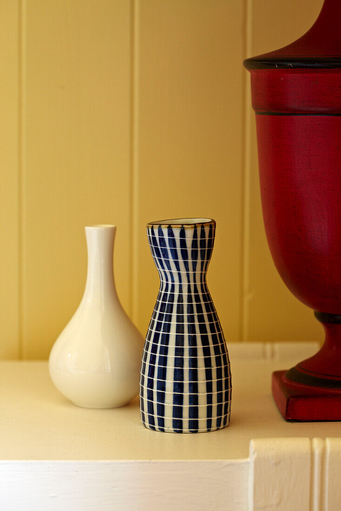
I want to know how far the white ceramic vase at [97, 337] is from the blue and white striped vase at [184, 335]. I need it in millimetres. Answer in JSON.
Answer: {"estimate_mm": 91}
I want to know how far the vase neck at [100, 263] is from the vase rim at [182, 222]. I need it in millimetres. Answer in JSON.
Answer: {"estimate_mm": 89}
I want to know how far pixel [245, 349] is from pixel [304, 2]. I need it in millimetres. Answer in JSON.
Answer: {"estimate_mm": 363}
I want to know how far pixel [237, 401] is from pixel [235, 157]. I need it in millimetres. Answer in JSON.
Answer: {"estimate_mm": 276}
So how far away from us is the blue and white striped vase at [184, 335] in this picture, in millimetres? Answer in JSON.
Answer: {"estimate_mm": 680}
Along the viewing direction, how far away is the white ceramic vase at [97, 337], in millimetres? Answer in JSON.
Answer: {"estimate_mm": 736}
